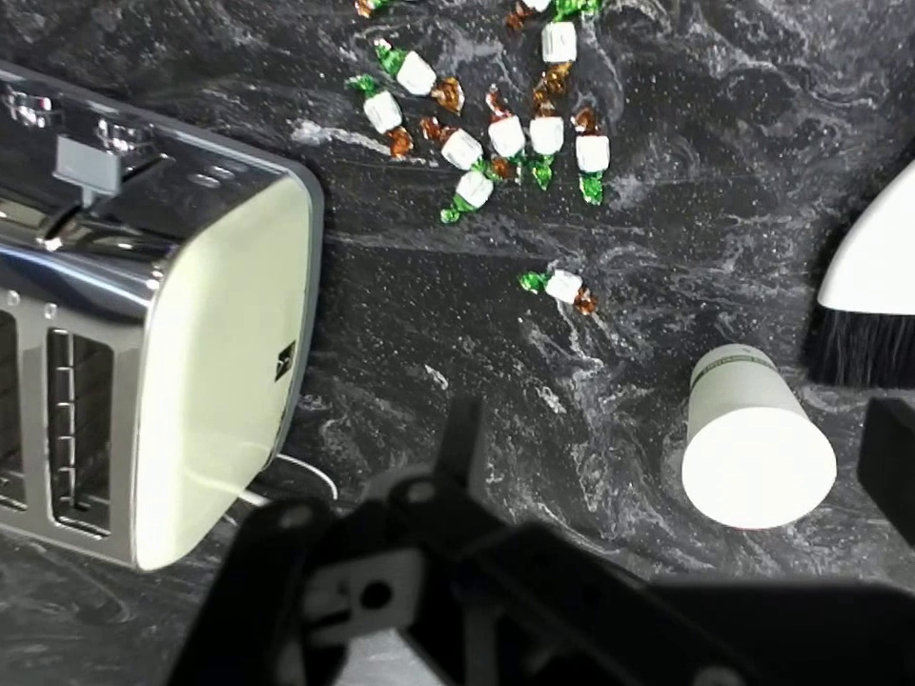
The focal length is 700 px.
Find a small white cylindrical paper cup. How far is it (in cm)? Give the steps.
Position in the image: (754, 437)
Endpoints: (683, 486), (799, 403)
Span in the image = sqrt((799 - 683)^2 + (486 - 403)^2) = 143 px
Real span: about 8.4 cm
Distance from the camera = focal length * real span / span in the image = 700 * 8.4 / 143 = 41.1 cm
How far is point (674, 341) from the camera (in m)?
0.51
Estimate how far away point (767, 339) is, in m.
0.50
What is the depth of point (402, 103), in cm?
44.9
